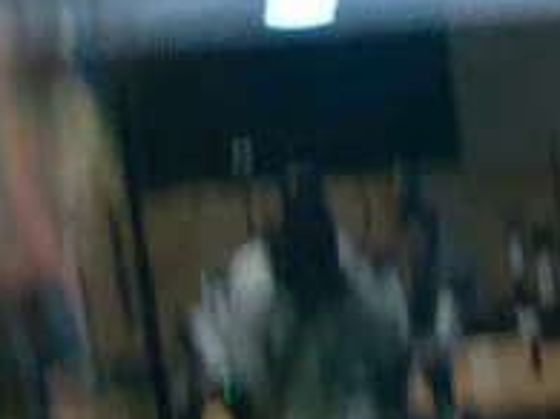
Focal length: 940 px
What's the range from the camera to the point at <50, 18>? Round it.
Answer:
about 1.8 meters
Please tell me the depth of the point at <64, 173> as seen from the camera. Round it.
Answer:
about 1.8 meters
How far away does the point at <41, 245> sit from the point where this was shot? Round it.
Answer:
about 1.8 meters
